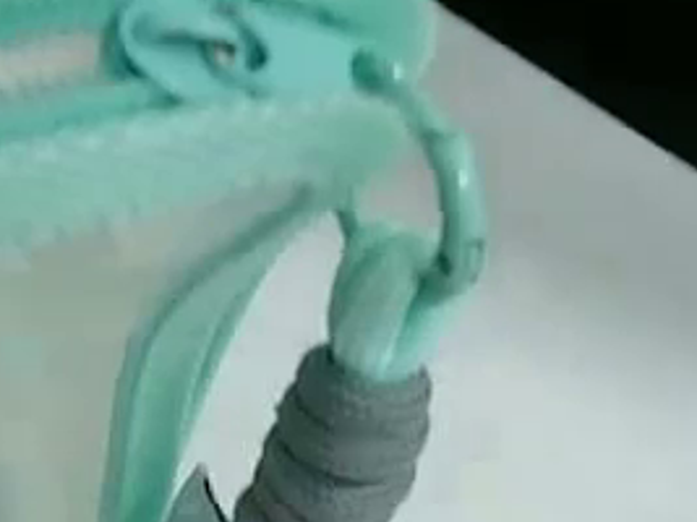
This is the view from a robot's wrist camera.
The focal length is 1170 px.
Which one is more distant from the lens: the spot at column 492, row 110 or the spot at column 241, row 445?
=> The spot at column 492, row 110
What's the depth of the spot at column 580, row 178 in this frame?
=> 18.7 inches
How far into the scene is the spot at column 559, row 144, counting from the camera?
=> 19.1 inches
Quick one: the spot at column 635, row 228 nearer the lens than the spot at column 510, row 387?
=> No
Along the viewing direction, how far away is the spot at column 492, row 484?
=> 14.4 inches
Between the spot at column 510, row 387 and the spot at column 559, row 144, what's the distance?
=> 5.2 inches
